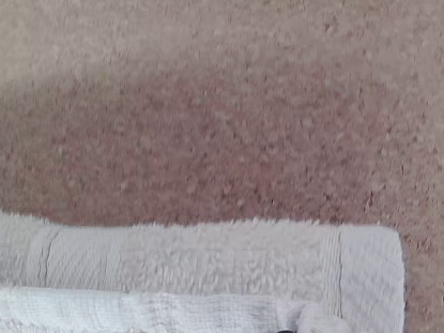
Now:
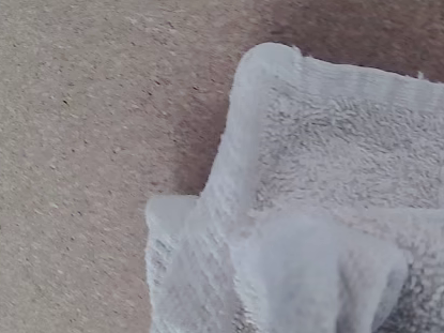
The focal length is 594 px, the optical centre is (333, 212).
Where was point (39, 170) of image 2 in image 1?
out of view
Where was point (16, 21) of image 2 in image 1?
out of view
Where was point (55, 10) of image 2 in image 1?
out of view
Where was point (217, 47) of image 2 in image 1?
out of view
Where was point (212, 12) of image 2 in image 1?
out of view
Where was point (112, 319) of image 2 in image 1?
out of view
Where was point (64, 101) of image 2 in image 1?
out of view
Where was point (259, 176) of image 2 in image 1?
out of view
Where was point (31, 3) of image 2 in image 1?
out of view
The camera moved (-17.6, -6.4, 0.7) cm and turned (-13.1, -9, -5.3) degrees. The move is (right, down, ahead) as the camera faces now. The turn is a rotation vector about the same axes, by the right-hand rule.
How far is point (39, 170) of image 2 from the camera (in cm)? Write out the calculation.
In image 1: out of view, so can't triangulate
Estimated depth ≈ 15.9 cm
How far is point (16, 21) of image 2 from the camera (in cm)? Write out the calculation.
In image 1: out of view, so can't triangulate
Estimated depth ≈ 14.5 cm
